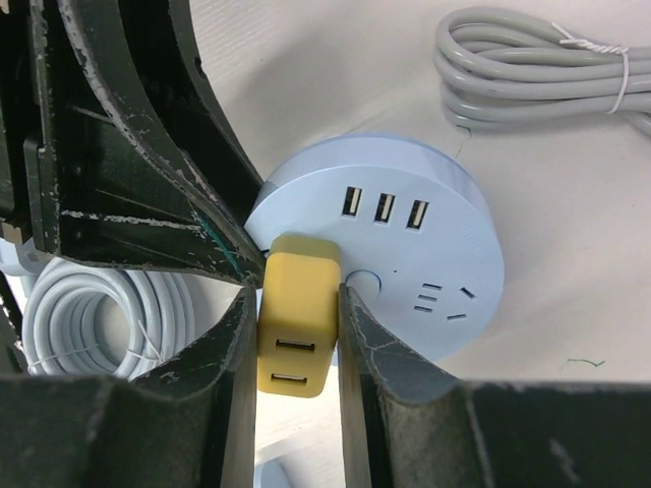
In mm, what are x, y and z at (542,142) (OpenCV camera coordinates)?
(110, -52, 229)

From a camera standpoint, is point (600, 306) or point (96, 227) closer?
point (96, 227)

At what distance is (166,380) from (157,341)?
0.181m

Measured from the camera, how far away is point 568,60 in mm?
204

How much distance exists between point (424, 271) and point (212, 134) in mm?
102

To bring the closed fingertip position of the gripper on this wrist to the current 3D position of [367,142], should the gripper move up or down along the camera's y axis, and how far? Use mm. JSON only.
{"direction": "up", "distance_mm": 54}

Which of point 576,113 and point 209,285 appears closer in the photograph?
point 576,113

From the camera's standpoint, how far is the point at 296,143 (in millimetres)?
251

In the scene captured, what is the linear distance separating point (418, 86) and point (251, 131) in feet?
0.315

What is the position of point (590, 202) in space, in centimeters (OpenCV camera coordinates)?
(13.3, -2.1, 22.6)

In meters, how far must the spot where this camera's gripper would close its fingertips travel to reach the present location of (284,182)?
0.041

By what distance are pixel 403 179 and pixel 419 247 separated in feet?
0.093

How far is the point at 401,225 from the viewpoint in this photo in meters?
0.161

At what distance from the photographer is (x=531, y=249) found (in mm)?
232

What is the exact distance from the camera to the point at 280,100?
0.824ft

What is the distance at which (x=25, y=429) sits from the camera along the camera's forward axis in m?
0.031

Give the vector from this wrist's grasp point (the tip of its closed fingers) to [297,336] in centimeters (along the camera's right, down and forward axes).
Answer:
(0.0, 1.2, -1.0)

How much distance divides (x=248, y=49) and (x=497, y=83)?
0.455 ft

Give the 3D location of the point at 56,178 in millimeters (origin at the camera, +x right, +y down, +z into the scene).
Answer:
(-86, -21, 136)

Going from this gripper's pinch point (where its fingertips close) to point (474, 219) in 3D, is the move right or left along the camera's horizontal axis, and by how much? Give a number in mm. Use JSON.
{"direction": "right", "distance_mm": 62}

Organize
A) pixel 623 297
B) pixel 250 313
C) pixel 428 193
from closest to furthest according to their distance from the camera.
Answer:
1. pixel 250 313
2. pixel 428 193
3. pixel 623 297

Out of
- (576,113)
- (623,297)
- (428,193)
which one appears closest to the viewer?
(428,193)

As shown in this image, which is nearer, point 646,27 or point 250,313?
point 250,313

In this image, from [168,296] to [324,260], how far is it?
0.131 meters

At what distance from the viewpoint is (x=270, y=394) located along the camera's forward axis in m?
0.261

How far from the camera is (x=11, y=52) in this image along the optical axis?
0.386 ft

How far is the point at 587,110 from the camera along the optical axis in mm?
203
